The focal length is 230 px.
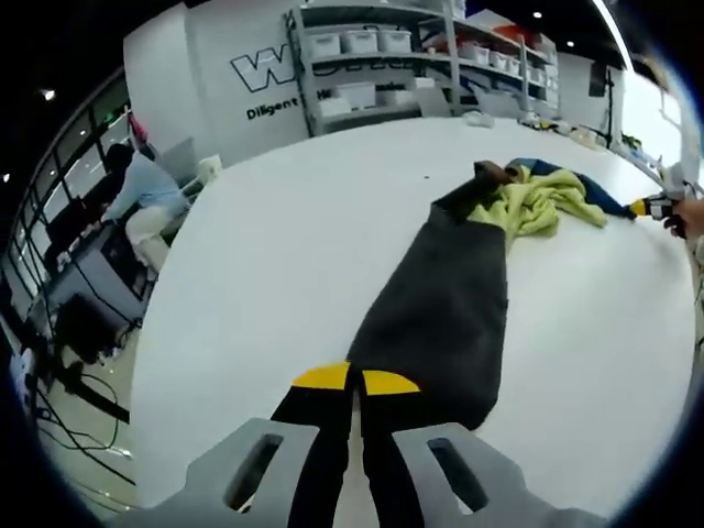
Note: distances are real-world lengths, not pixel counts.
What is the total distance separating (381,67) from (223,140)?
1899mm

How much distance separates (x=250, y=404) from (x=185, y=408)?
0.074 meters

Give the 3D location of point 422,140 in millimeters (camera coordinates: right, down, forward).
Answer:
(188, -347, 579)

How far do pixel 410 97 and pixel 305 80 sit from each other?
1071 mm

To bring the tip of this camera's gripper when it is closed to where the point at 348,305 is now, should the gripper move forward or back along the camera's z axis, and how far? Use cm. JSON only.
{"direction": "forward", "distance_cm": 7.6}

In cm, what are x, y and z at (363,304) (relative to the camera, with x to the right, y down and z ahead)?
(0.6, 3.6, 19.9)

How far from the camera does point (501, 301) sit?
155mm

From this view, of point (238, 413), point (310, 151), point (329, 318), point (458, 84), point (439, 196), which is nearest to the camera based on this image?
point (238, 413)

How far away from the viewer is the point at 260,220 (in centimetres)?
34.3

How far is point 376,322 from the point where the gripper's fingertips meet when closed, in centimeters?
3.3

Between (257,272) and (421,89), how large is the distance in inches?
90.46

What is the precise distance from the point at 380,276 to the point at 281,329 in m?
0.103

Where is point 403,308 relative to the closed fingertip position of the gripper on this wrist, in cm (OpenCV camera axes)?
(3.4, -1.9, 3.1)

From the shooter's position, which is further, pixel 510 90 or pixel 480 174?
pixel 510 90

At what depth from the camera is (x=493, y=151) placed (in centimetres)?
47.7

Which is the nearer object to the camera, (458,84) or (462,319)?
(462,319)

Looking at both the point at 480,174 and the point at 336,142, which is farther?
the point at 336,142

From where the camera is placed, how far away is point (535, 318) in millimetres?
154

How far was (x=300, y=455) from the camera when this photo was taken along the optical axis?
1.86 inches

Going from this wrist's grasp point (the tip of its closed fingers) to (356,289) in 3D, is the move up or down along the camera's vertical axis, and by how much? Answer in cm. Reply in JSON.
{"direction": "up", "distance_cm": 2.6}

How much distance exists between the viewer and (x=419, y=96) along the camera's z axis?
66.40 inches

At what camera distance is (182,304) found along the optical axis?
229mm

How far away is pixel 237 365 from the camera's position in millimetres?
166

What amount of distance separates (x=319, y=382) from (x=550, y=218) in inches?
11.84

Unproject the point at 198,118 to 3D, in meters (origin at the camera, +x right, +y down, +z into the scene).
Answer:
(-1.450, -1.325, 1.460)

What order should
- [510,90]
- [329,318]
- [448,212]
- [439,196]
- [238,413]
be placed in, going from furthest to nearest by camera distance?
[510,90], [439,196], [448,212], [329,318], [238,413]

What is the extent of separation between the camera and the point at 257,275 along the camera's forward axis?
0.247m
